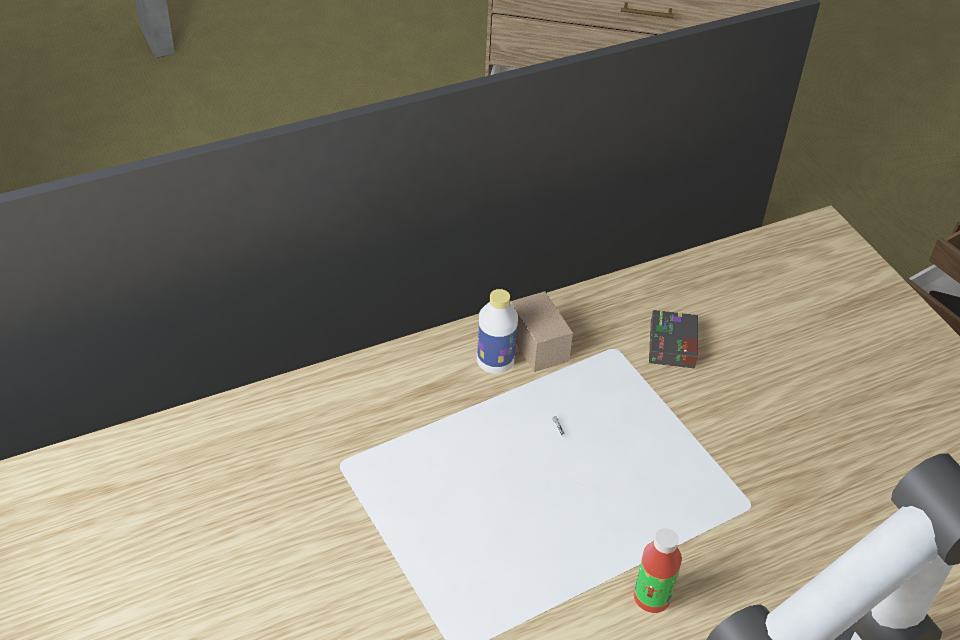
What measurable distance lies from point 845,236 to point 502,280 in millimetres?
622

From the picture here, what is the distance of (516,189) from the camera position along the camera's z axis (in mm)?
2197

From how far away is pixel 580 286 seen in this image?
215.4 centimetres

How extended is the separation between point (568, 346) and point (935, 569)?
2.342 ft

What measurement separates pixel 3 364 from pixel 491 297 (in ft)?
2.508

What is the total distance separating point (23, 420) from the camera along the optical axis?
206.4cm

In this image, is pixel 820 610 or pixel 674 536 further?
pixel 674 536

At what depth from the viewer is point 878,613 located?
1.556 metres

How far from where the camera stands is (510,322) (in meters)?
1.942

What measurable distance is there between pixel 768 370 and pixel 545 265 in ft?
1.678

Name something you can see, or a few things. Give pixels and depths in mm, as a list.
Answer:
- bottle (497, 333): 1943 mm

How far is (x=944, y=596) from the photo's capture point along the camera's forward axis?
1753 mm

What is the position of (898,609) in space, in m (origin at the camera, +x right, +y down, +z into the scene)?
(0.503, 0.348, 1.523)

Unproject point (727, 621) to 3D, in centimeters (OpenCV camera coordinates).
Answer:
(27.8, 33.9, 142.5)

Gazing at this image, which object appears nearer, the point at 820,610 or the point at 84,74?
the point at 820,610

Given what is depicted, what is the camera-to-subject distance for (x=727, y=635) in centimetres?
141.9

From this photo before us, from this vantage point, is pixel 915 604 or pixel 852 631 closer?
pixel 915 604

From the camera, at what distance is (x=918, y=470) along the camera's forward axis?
1415mm
